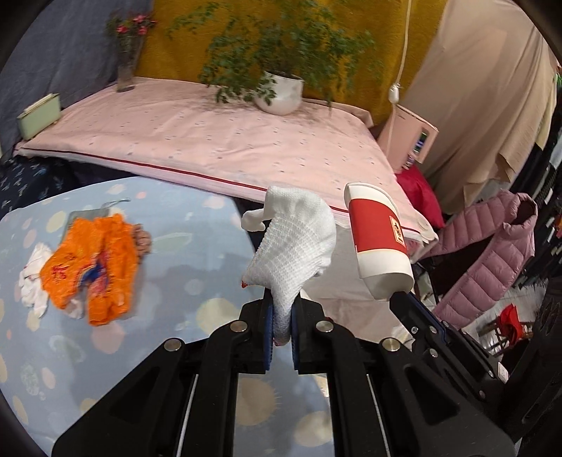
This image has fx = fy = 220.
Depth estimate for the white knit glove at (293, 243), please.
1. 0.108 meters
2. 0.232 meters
1.
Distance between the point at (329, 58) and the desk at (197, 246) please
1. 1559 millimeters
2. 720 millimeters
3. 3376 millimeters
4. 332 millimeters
2.
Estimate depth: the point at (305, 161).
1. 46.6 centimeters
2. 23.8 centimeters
1.
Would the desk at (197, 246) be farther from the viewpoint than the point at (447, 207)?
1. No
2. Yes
1.
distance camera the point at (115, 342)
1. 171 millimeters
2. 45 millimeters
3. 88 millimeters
1.
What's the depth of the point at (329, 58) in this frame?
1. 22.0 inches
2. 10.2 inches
1.
